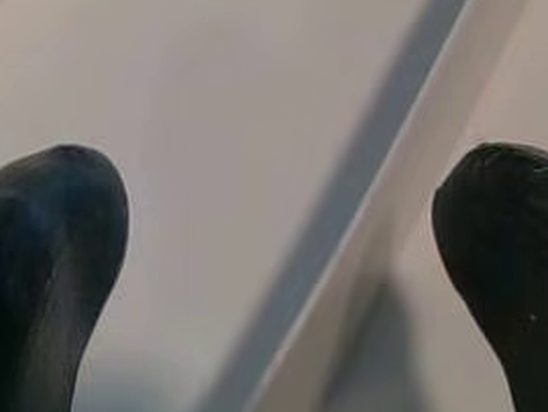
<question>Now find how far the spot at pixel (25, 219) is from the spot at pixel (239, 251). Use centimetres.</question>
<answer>I'd say 6.6 centimetres.</answer>
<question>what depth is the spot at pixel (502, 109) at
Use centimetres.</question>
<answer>It's roughly 14.4 centimetres from the lens.</answer>
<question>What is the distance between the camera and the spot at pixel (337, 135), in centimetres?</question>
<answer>Estimated at 14.8 centimetres.</answer>
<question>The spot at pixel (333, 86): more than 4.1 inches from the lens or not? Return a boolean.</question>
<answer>True</answer>
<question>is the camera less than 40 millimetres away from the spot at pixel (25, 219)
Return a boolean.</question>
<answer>False</answer>
